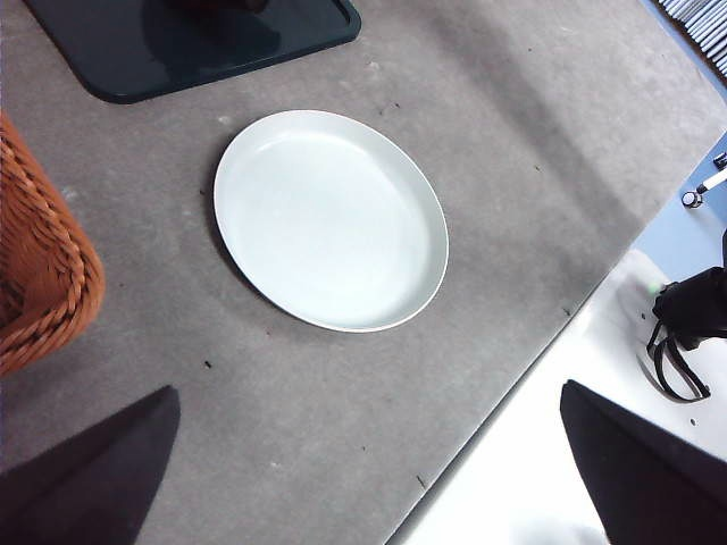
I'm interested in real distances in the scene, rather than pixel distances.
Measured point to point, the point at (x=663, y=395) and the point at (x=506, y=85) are 14.3 inches apart.
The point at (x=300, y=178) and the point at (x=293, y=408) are 6.9 inches apart.
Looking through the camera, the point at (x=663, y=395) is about 19.2 inches away.
